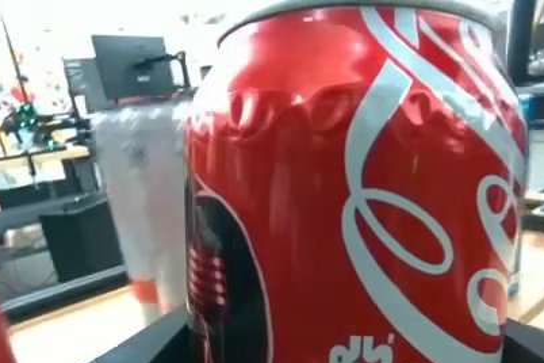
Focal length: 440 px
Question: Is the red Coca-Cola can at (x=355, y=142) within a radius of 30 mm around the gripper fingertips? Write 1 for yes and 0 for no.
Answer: 0

